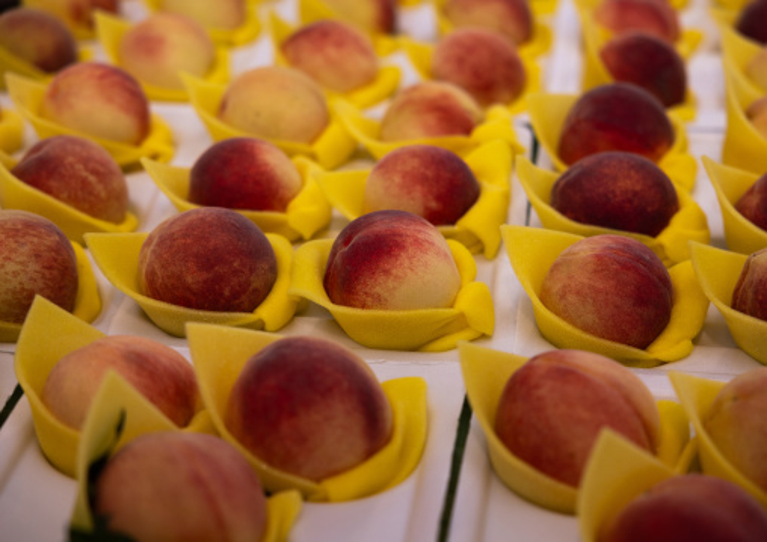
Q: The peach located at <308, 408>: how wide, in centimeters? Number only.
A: 7.2
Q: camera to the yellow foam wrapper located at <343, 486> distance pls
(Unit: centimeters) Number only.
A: 59.4
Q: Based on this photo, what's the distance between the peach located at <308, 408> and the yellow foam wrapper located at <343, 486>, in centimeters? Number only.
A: 3.8
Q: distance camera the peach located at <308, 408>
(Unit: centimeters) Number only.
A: 58.9
